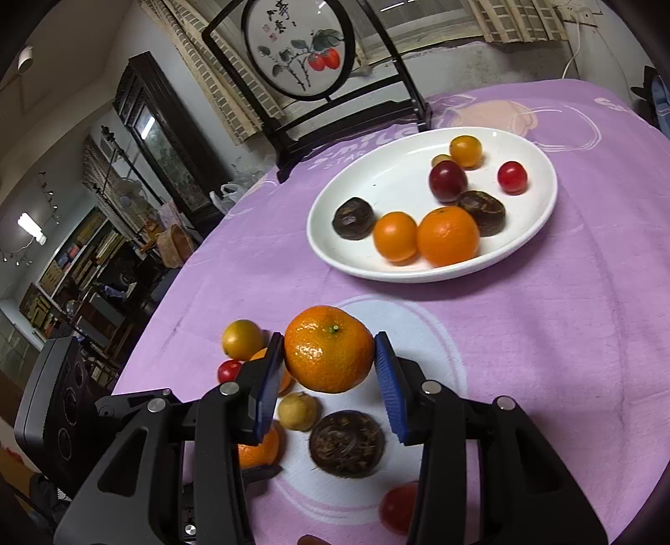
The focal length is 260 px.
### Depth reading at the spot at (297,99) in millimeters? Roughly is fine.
474

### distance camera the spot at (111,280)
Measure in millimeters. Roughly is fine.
2704

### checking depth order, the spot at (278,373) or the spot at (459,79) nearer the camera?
spot at (278,373)

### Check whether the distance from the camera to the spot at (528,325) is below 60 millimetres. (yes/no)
No

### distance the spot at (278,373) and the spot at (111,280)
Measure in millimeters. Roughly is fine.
4088

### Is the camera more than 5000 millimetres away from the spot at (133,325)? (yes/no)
No

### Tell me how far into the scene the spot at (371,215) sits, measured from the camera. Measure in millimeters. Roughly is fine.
239

